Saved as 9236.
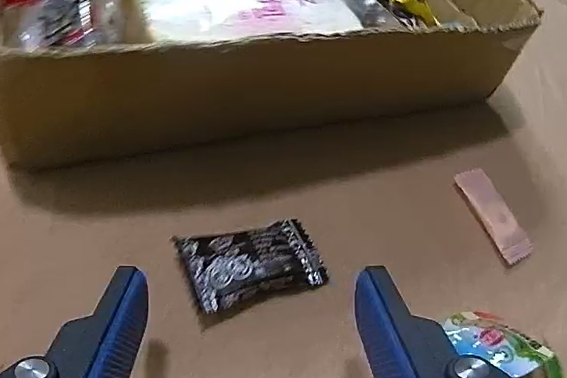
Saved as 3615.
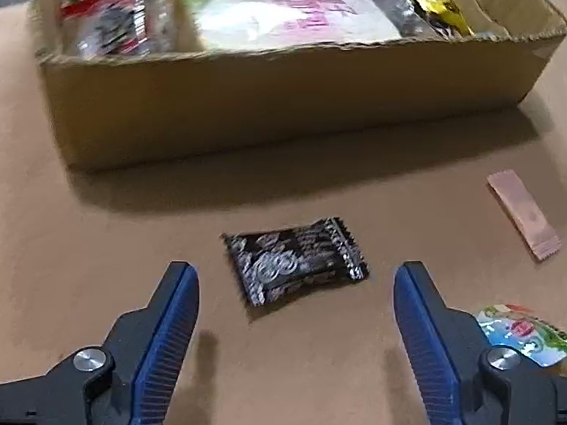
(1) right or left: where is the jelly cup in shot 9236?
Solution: Right.
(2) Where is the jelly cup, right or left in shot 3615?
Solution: Right.
